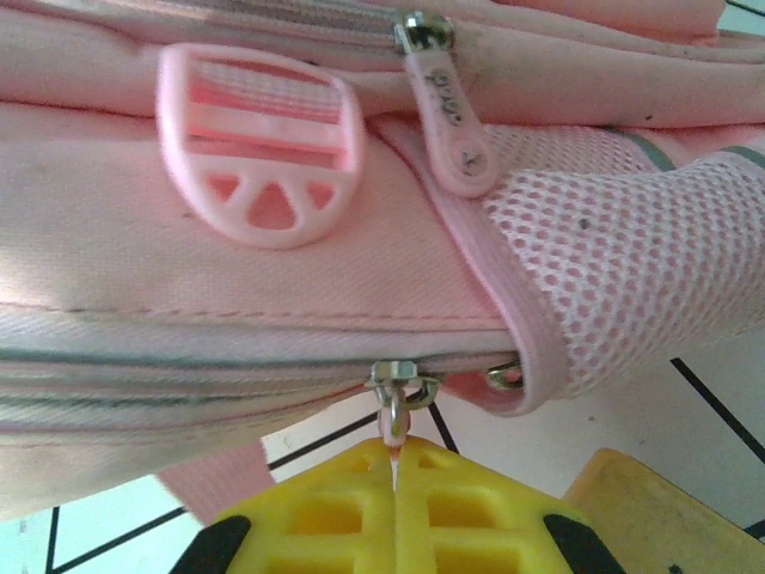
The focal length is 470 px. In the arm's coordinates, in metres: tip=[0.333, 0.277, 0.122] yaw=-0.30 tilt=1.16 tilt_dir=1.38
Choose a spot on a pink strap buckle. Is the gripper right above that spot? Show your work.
Pink strap buckle: at (261, 130)
Spot straight below the gripper: (392, 466)
Gap right in the picture ≈ -0.007 m
Gap up in the picture ≈ 0.037 m
Picture right, in the arm's axes = (cos(yaw), sin(yaw)) = (cos(-0.30), sin(-0.30)) = (0.955, -0.296)
Picture up, in the arm's axes = (-sin(yaw), cos(yaw)) = (0.296, 0.955)
Move = gap right · picture right + gap up · picture up = -0.007 · (0.955, -0.296) + 0.037 · (0.296, 0.955) = (0.004, 0.037) m
New position = tip + move = (0.333, 0.277) + (0.004, 0.037) = (0.337, 0.314) m
Distance to move = √(0.004² + 0.037²) = 0.037 m
Lined up (within 0.02 m)? 0.037 ≥ 0.02, so no
